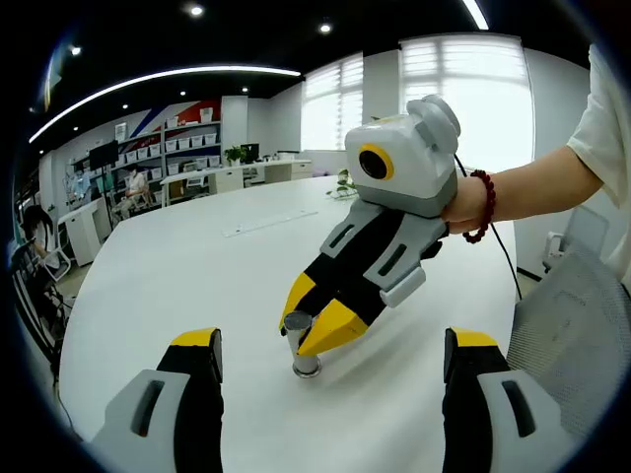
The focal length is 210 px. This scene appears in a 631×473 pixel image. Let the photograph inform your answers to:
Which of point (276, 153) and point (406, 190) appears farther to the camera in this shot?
point (276, 153)

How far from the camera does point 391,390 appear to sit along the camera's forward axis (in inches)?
6.10

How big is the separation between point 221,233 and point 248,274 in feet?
0.732

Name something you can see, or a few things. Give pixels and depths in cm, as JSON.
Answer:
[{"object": "held pin", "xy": [305, 362], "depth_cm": 14.3}]

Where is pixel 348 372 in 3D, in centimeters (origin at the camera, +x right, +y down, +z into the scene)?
(1.8, 13.2, 17.7)

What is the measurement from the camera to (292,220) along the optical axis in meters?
0.570

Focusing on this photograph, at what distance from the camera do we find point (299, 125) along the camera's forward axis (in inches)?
154.43

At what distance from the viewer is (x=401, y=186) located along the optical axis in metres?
0.127

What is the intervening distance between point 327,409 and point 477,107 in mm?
2626

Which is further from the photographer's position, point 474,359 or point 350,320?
point 350,320

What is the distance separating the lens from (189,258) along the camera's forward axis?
364 millimetres

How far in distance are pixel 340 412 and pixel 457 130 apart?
23.9cm

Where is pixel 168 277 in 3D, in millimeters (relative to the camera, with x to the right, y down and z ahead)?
(-302, 69, 298)

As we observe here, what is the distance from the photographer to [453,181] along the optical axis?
0.426 ft

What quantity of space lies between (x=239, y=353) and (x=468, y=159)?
2522 millimetres

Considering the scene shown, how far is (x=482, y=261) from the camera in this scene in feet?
1.226

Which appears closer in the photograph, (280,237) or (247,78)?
(280,237)

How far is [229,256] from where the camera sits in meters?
0.379
